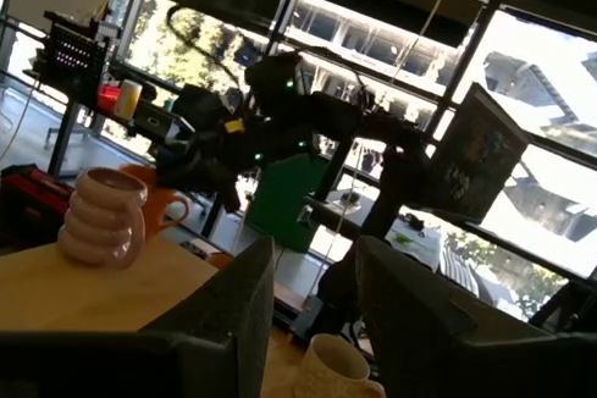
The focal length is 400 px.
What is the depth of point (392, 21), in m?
3.37
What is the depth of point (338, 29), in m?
3.56
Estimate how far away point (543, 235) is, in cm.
332.3
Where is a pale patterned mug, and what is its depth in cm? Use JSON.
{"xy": [100, 239], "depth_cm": 50.0}
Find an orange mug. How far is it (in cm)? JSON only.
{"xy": [164, 197], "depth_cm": 56.1}
